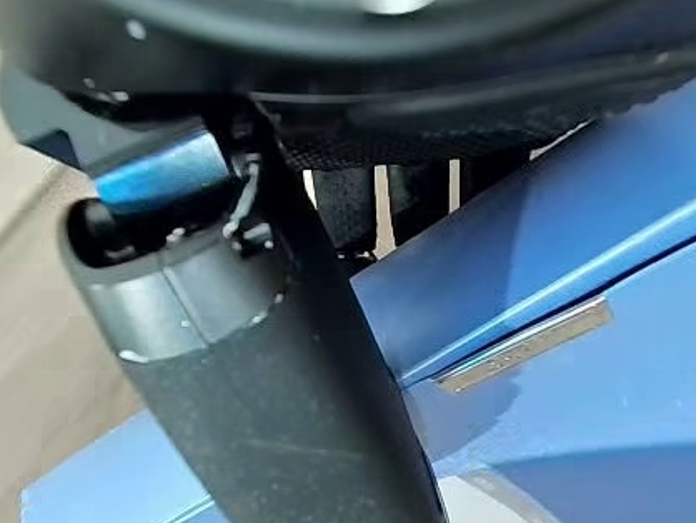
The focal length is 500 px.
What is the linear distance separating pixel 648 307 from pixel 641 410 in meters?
0.031

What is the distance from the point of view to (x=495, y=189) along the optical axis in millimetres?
99

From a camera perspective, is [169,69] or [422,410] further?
[422,410]

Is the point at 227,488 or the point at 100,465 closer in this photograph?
the point at 227,488

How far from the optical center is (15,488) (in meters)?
0.227

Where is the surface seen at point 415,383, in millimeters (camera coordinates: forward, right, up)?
(85, 12, -21)

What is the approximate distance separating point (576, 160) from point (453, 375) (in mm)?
42

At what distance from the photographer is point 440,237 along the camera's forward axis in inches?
3.97

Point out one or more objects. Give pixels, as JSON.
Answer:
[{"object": "small metal clip", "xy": [526, 347]}]

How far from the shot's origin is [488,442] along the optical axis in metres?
0.102

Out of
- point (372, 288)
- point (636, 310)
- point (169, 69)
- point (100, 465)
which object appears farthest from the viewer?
point (100, 465)

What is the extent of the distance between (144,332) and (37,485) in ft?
0.403

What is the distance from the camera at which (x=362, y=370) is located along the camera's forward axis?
0.061 metres

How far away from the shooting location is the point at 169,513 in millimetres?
103

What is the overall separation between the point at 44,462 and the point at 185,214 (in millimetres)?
246

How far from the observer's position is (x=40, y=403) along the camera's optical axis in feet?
0.790

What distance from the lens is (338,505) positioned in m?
0.063

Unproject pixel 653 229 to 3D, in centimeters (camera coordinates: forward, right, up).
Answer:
(7.1, 4.3, 0.4)
